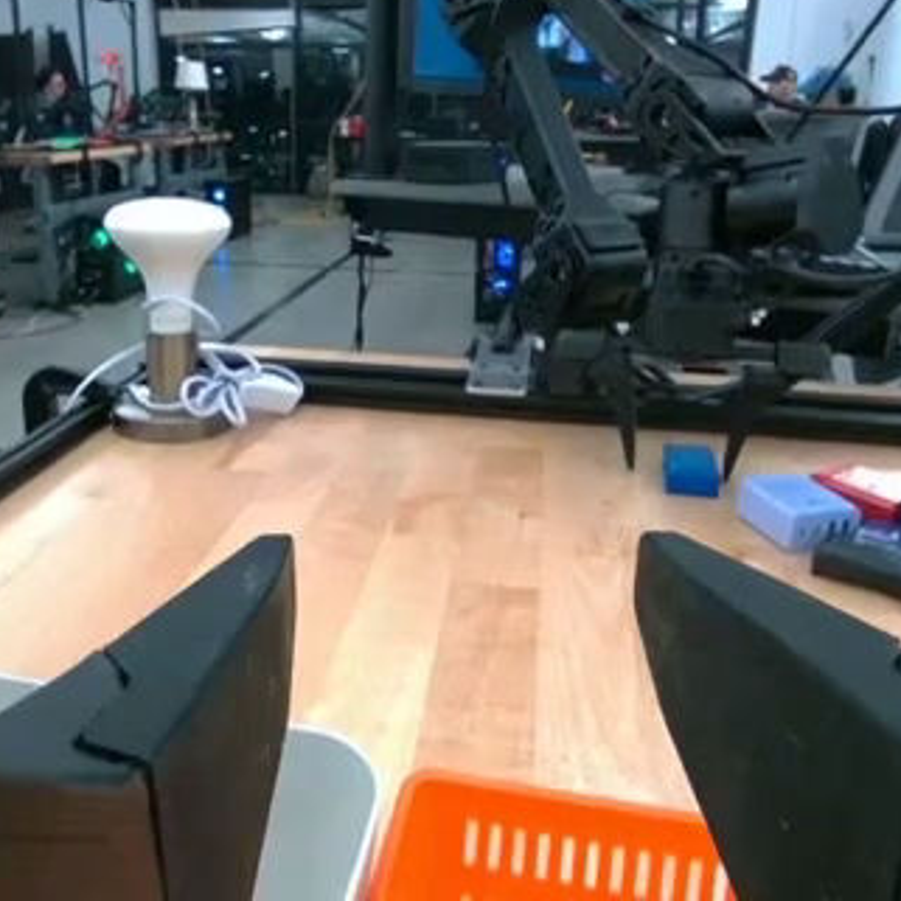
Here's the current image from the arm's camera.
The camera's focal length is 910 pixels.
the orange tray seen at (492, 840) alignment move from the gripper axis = right: 0.02 m, then down: 0.15 m
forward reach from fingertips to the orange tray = 0.10 m
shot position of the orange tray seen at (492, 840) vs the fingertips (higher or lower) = lower
